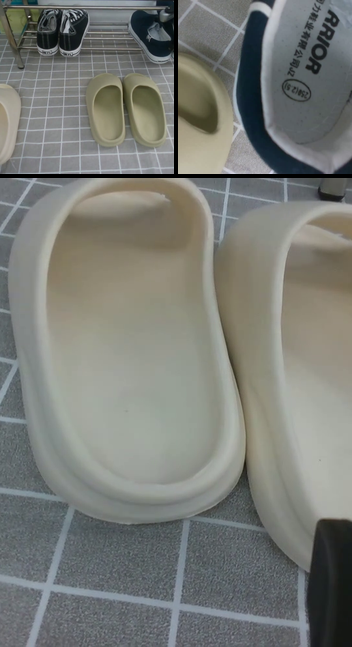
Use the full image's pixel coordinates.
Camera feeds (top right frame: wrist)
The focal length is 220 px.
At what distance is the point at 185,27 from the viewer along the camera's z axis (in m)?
0.220

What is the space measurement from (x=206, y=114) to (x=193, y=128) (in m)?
0.023

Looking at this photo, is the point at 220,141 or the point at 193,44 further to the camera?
the point at 193,44

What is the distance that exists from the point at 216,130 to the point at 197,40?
3.59 inches

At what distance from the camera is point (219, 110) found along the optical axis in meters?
0.194

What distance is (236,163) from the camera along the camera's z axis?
21.8 cm

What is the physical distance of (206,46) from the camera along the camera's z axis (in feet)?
0.723

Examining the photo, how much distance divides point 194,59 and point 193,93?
0.030m

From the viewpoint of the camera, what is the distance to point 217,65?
0.722 feet

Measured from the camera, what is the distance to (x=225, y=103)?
0.198 m

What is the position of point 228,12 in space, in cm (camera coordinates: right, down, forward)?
(-3.6, -7.4, 22.3)

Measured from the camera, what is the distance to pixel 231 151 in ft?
0.717

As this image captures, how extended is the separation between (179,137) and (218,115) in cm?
3.7

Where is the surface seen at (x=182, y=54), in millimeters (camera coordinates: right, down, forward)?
(-76, -31, 211)

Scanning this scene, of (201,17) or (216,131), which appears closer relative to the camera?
(216,131)

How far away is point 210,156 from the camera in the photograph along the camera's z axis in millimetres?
185

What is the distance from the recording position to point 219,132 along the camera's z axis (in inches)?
7.47

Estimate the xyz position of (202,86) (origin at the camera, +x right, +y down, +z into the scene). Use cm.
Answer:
(-5.5, 0.0, 19.9)

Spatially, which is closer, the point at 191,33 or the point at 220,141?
the point at 220,141

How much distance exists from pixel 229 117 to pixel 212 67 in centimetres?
5.4

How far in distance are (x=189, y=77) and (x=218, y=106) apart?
0.037 m
